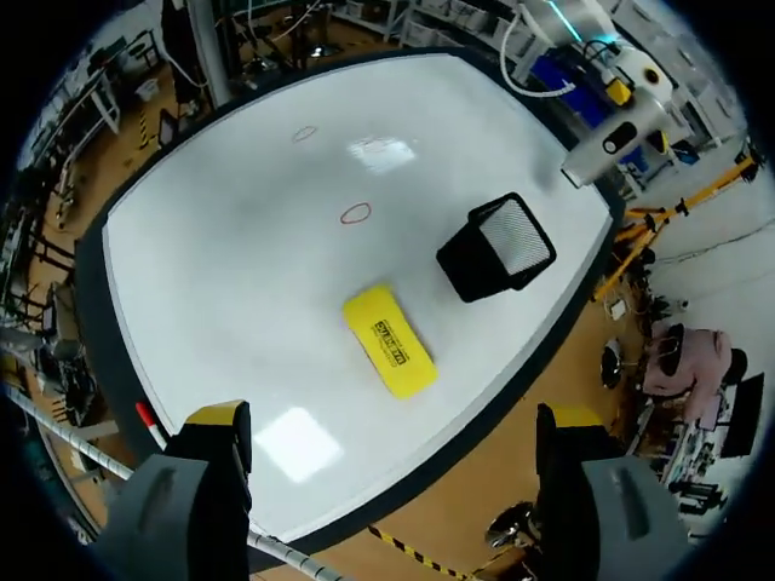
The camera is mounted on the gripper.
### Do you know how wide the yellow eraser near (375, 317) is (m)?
0.048 metres

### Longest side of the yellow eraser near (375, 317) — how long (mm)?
111 millimetres

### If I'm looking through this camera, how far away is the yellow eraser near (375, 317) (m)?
0.243 metres

